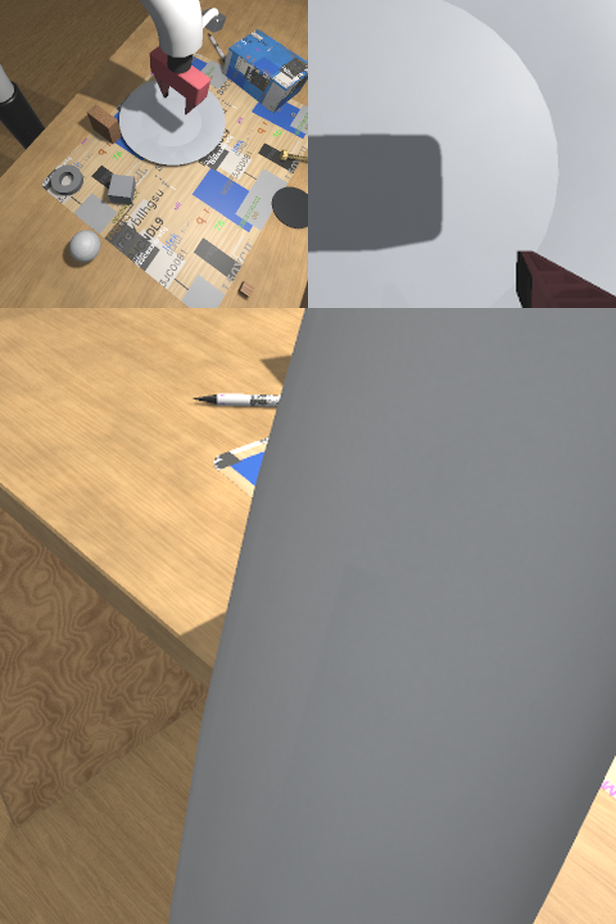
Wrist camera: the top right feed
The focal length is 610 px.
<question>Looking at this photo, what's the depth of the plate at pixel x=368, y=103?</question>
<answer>22.9 cm</answer>
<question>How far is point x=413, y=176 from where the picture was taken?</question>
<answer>23.8 cm</answer>
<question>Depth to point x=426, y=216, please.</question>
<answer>24.2 cm</answer>
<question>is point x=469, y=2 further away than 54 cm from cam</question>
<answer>No</answer>
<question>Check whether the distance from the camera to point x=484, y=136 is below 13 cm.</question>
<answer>No</answer>
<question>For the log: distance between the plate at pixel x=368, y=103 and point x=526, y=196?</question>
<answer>7.1 cm</answer>
